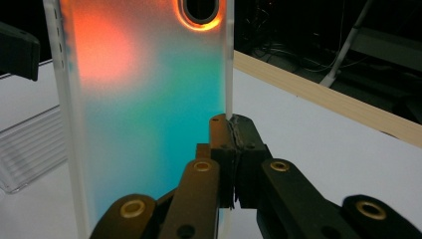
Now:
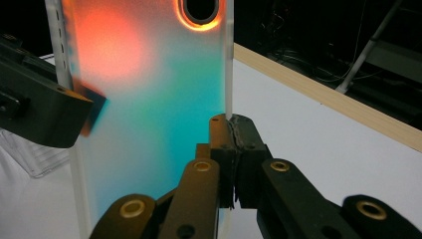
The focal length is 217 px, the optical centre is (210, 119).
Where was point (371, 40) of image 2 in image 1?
[354, 28]
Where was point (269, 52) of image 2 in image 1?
[256, 47]
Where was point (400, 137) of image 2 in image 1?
[375, 123]
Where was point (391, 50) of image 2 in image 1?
[374, 36]
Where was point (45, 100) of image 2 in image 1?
moved
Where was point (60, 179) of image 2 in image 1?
[37, 192]
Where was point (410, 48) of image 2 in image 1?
[392, 33]
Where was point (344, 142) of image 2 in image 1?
[319, 132]
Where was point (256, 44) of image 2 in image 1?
[242, 39]
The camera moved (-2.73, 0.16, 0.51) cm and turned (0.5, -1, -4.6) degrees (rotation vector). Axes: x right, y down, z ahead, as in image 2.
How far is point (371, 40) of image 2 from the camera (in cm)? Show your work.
Same point in image 1: (354, 28)
Lens distortion: small
With the camera's turn undone = (354, 28) rotated by (-0.5, 1, 4.6) degrees = (366, 41)
Shift in x = 366 - 371 = -5 px, too small to triangulate
Depth ≈ 128.5 cm
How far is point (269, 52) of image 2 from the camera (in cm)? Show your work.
Same point in image 1: (256, 47)
Lens distortion: small
With the camera's turn undone = (256, 47) rotated by (-0.5, 1, 4.6) degrees = (265, 53)
Shift in x = 265 - 269 = -4 px, too small to triangulate
Depth ≈ 182.7 cm
